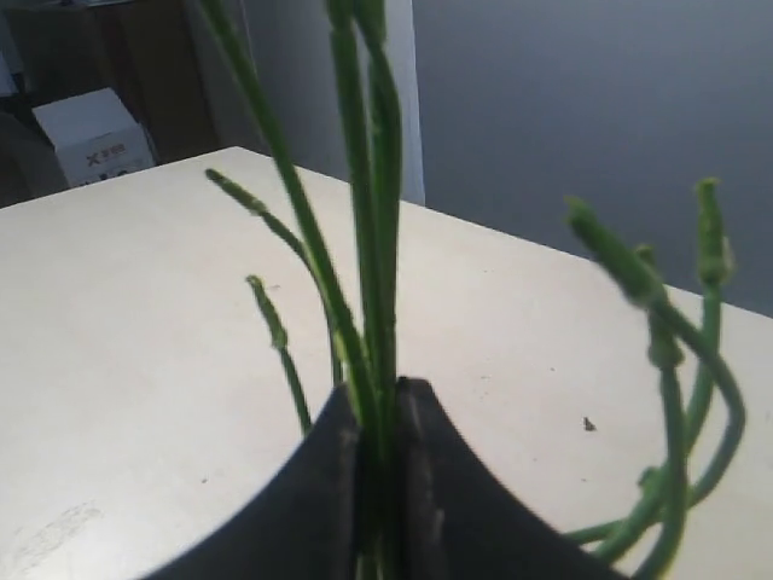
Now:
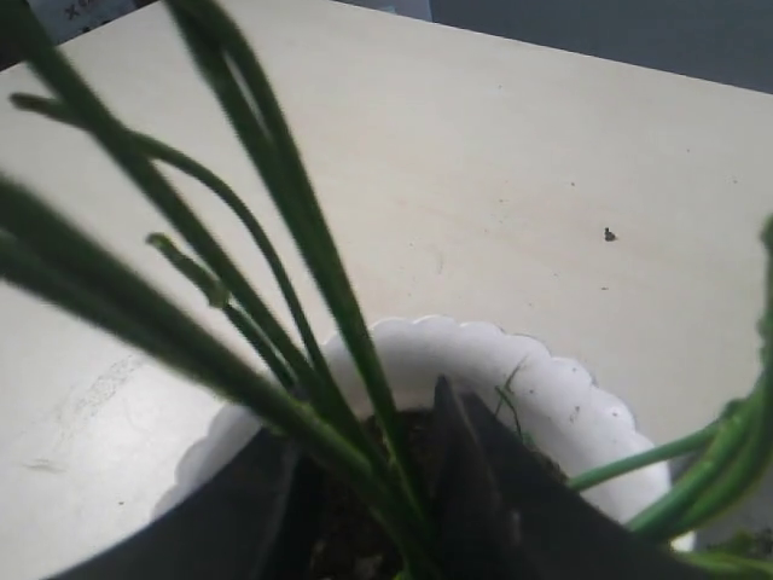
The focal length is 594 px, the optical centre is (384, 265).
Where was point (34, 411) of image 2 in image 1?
out of view
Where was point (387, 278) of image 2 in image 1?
hidden
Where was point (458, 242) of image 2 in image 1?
hidden
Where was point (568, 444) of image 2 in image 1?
out of view
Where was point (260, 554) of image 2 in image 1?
on the gripper
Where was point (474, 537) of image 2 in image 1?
on the gripper
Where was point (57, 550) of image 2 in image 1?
out of view
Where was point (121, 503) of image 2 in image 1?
out of view
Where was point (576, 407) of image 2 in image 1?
out of view
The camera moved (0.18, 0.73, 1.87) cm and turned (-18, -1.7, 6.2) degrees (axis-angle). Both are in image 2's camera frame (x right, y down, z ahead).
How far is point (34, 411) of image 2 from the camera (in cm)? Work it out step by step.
In image 1: out of view, so can't triangulate
Depth by eye ≈ 26.9 cm
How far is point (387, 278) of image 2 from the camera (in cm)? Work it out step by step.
In image 1: hidden, so can't triangulate
Depth by eye ≈ 28.3 cm
